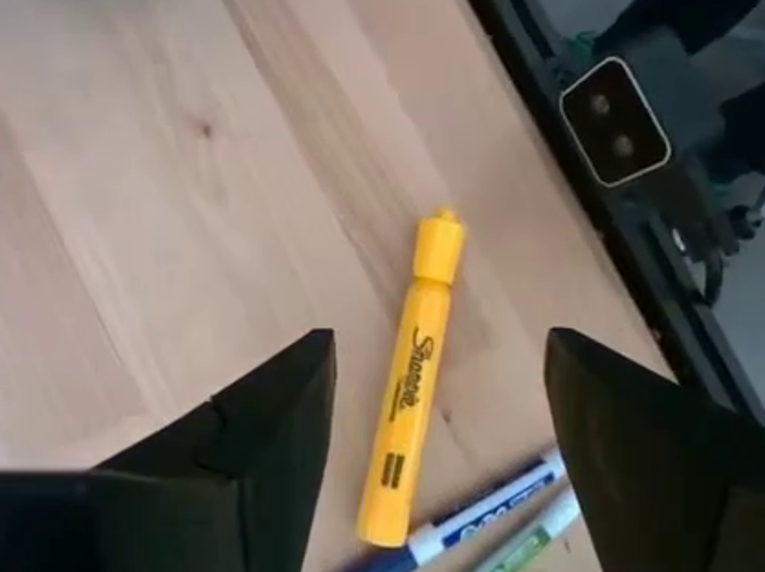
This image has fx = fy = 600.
What's the forward offset of the yellow marker near (415,382) from the fingertips along the tool axis? Tell me briefly.
About 9.0 cm.
I'm aiming for the green-capped marker near (523,547): left or right from here? Tell me briefly.
Right, no doubt.
How much farther forward along the tool axis is the green-capped marker near (523,547) than the fingertips? Tell me briefly.
About 7.5 cm along the axis.
